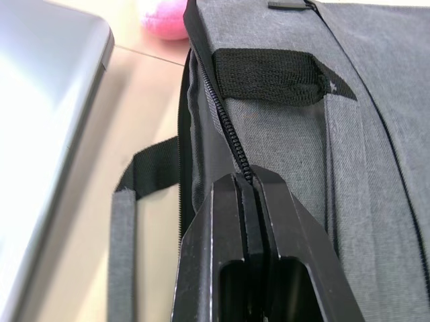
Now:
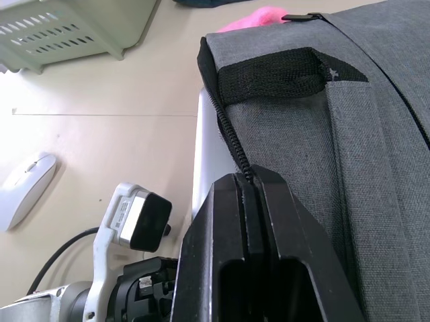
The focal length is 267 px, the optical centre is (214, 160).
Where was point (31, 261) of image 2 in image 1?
out of view
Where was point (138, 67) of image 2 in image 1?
out of view
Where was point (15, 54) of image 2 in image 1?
out of view
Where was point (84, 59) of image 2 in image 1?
out of view
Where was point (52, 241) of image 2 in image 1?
out of view
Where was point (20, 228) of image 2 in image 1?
out of view
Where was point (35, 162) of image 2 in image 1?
out of view
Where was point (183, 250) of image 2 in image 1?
on the gripper
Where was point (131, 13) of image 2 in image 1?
out of view
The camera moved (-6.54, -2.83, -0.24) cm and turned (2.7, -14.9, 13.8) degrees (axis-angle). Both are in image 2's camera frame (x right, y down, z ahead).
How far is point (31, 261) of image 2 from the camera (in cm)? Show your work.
In image 1: out of view, so can't triangulate
Depth by eye ≈ 29.2 cm
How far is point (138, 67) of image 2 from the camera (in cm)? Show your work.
In image 1: out of view, so can't triangulate
Depth by eye ≈ 40.0 cm
